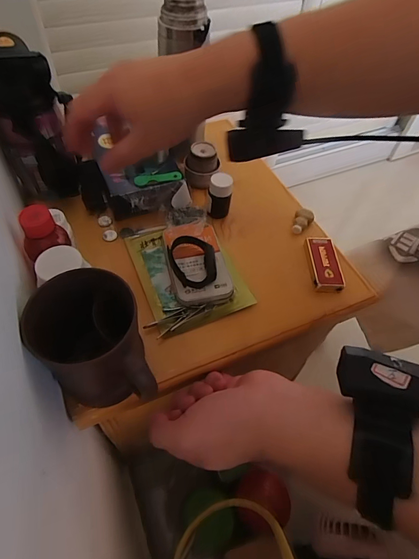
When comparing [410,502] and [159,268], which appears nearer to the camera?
[410,502]

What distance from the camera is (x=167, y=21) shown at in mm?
388

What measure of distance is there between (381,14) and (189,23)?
216mm

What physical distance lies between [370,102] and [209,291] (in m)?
0.232

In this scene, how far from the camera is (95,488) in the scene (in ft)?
1.069

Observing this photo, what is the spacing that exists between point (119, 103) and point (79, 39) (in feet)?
0.531

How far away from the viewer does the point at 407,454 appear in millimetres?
234

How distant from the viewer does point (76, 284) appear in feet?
0.895

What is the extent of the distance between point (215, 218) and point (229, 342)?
0.182 m

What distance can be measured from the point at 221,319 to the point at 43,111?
0.315 metres

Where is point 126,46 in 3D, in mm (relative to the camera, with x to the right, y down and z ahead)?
(-102, -286, 403)

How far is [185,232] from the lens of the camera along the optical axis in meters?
0.419

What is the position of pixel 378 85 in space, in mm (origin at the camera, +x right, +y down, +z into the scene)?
(142, -165, 291)

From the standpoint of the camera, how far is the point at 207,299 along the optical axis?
1.240ft

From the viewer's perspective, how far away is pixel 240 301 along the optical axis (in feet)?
1.300

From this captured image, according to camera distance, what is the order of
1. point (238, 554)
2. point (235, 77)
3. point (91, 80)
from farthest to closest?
point (238, 554) → point (91, 80) → point (235, 77)

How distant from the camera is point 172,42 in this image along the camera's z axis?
1.315 ft

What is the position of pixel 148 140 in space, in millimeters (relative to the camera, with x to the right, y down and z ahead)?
(-57, -129, 309)

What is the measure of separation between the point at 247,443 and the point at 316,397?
0.210 feet

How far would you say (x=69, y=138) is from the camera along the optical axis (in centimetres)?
31.9

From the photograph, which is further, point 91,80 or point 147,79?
point 91,80

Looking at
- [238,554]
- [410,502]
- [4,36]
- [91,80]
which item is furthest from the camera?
[238,554]
